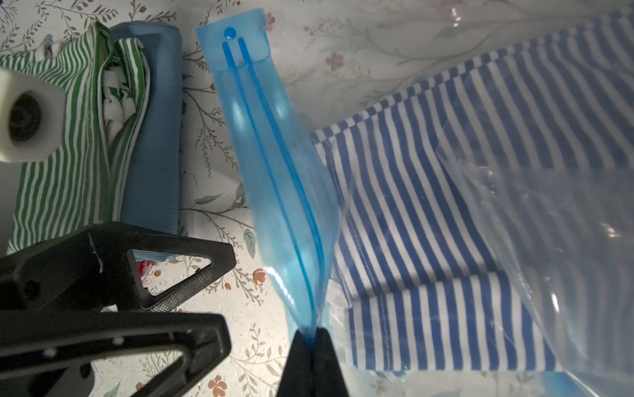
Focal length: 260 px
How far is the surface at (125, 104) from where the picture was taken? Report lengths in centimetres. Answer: 20.4 centimetres
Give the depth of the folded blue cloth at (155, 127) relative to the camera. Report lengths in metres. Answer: 0.212 metres
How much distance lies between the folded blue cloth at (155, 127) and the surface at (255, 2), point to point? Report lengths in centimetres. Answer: 13.6 centimetres
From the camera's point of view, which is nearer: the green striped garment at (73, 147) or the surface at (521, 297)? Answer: the surface at (521, 297)
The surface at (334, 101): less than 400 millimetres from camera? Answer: yes
